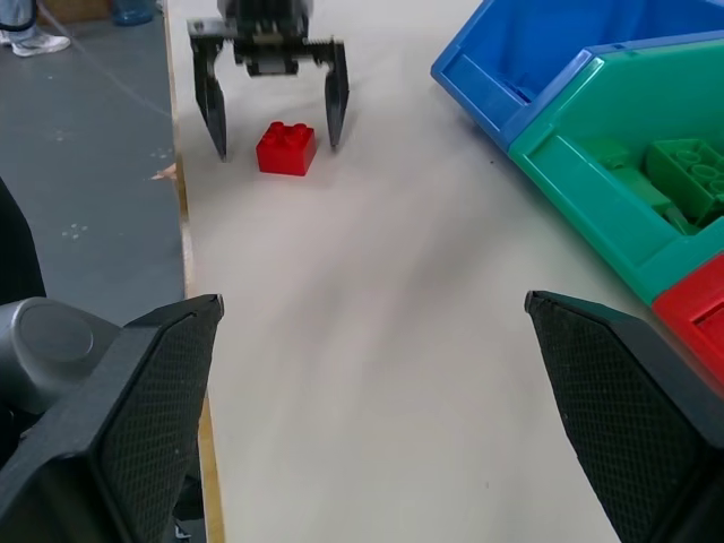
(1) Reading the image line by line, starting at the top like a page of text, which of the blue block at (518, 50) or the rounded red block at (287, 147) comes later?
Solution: the rounded red block
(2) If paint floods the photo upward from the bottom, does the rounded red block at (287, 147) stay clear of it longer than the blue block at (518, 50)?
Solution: no
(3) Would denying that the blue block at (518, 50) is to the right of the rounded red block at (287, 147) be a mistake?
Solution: yes
